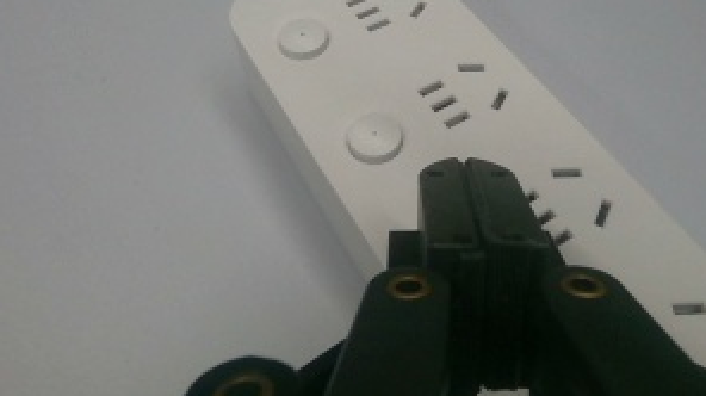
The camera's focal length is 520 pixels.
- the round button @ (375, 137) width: 1.4 centimeters.
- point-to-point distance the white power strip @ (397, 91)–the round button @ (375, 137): 1.7 centimeters.
